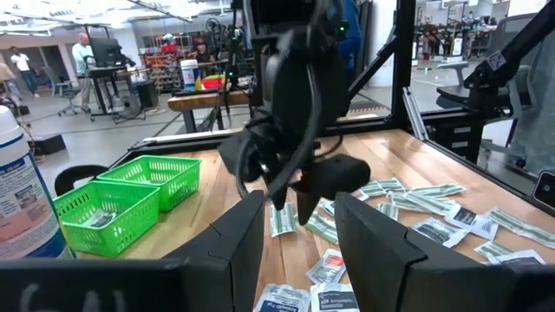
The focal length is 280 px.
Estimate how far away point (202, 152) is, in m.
0.750
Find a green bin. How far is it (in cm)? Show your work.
Position in the image: (179, 185)
Opposite edges: (99, 178), (198, 186)
Size in the image = √((198 - 99)² + (186 - 178)²) = 99 px
True size ≈ 17.1 cm
Depth = focal length × true size / size in the image = 280 × 17.1 / 99 = 48.4 cm
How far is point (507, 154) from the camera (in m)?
2.685
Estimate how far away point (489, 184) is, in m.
0.461
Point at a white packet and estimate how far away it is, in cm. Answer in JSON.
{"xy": [326, 272], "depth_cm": 31.9}
